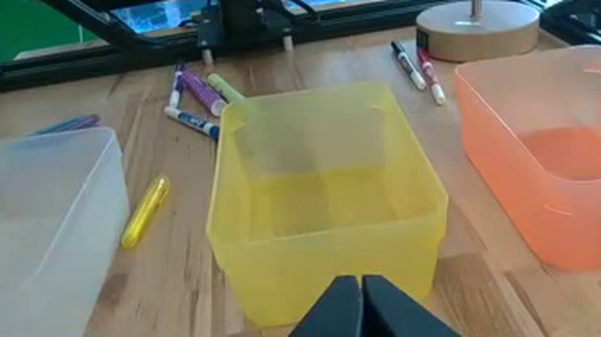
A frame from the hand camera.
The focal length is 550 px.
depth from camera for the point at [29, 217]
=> The point at [29, 217] has a depth from the camera of 43.7 centimeters.
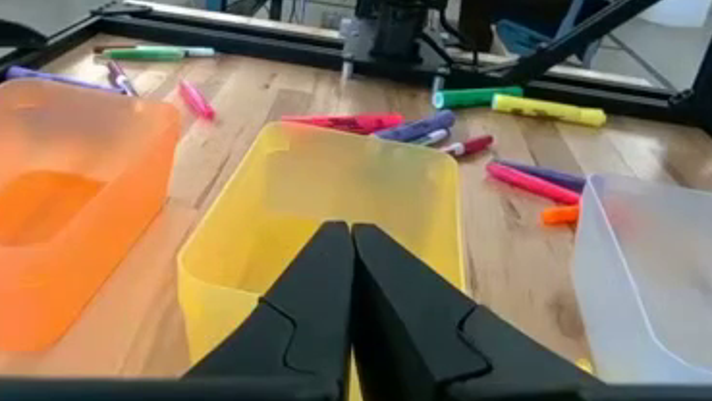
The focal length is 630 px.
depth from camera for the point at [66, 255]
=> The point at [66, 255] has a depth from the camera of 28.3 centimeters.
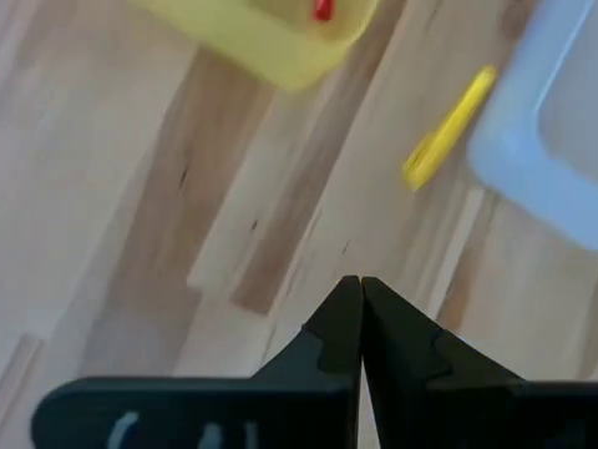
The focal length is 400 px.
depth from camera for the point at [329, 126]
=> The point at [329, 126] has a depth from the camera of 21.6 centimeters.
